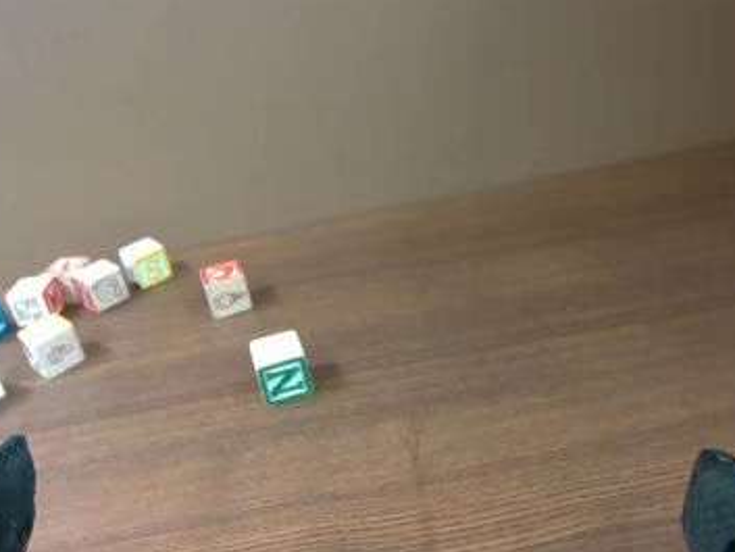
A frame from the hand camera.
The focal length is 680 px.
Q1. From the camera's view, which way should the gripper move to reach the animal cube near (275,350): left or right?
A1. left

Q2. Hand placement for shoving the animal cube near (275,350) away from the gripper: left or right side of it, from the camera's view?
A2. right

